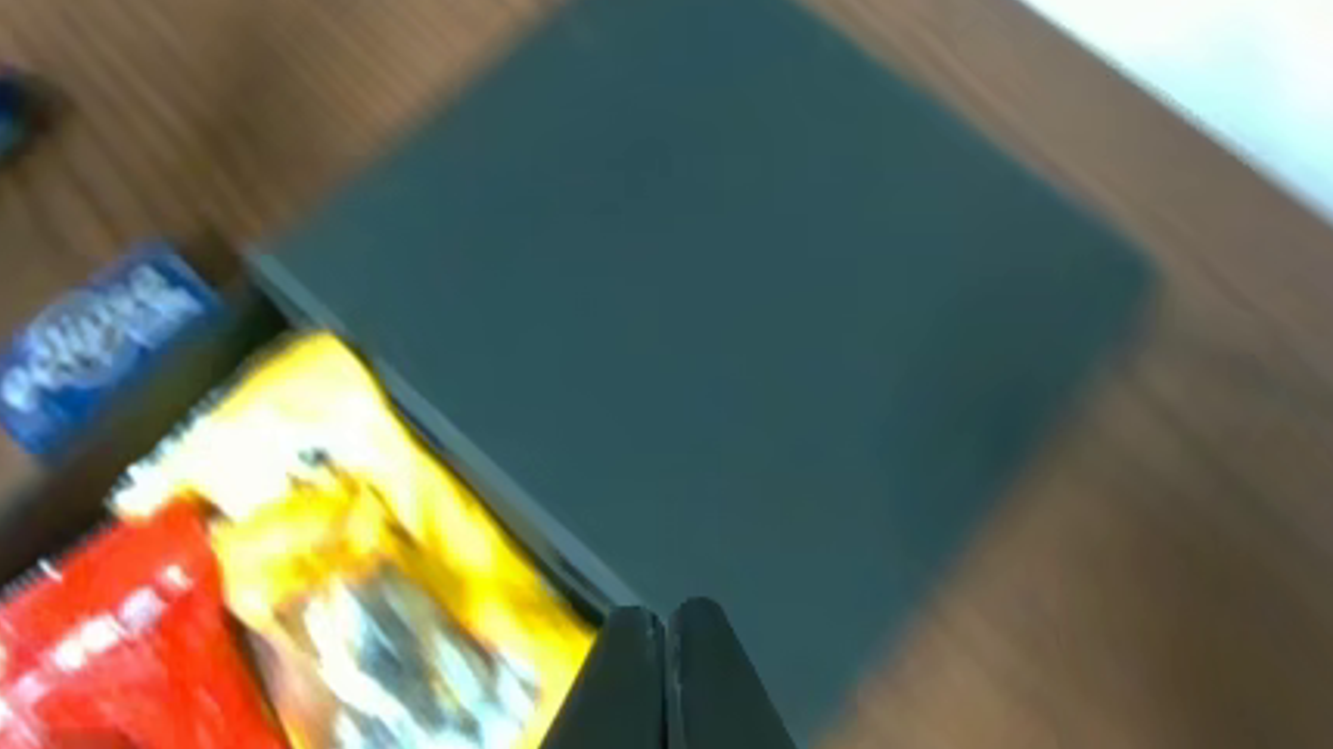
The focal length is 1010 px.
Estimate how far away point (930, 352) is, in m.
0.285
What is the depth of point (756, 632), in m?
0.254
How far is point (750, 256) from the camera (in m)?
0.293
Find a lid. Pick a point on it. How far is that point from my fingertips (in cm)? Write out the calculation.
Where the fingertips would meet: pixel (647, 681), depth: about 9.5 cm
Lid: pixel (737, 315), depth: about 28.5 cm
Forward = object depth - fingertip depth = 28.5 - 9.5 = 19.0 cm
Right of the fingertips: about 2.5 cm
Down from the fingertips: about -3.4 cm
Straight-line distance = sqrt(forward^2 + right^2 + down^2) = sqrt(19.0^2 + 2.5^2 + (-3.4)^2) = 19.5 cm
